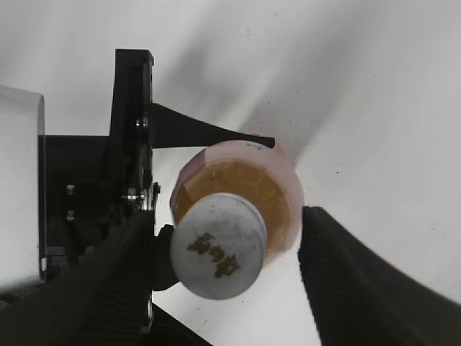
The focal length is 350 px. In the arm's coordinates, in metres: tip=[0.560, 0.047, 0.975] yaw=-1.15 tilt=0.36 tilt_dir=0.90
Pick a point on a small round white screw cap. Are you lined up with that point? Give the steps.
Small round white screw cap: pixel (218, 245)
Going straight down, the gripper lands at: (228, 234)
Gap right in the picture ≈ -0.001 m
Gap up in the picture ≈ 0.004 m
Picture right, in the arm's axes = (cos(yaw), sin(yaw)) = (cos(-1.15), sin(-1.15)) = (0.408, -0.913)
Picture up, in the arm's axes = (-sin(yaw), cos(yaw)) = (0.913, 0.408)
Move = gap right × picture right + gap up × picture up = -0.001 × (0.408, -0.913) + 0.004 × (0.913, 0.408) = (0.003, 0.003) m
Goal = tip + move = (0.560, 0.047) + (0.003, 0.003) = (0.563, 0.050) m
Length of the move = √(0.003² + 0.003²) = 0.004 m
Lined up (within 0.02 m)? 0.004 < 0.02, so yes
